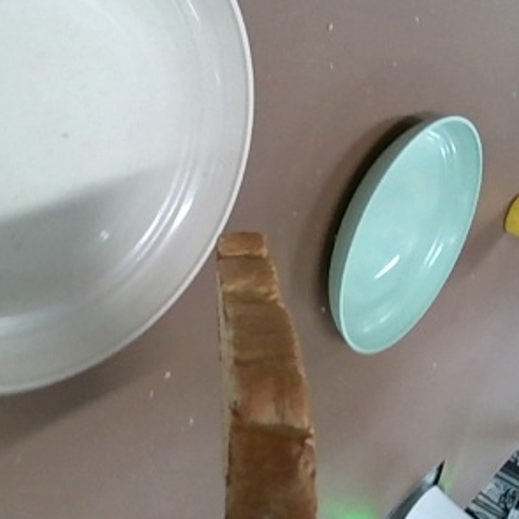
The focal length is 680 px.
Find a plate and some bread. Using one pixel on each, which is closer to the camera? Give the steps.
Plate: at (405, 226), depth ~ 57.1 cm
Bread: at (271, 461), depth ~ 12.5 cm
Depths: 12.5 < 57.1
Closer to the camera: bread
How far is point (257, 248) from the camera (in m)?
0.195
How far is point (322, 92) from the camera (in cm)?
41.2
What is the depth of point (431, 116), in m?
0.539
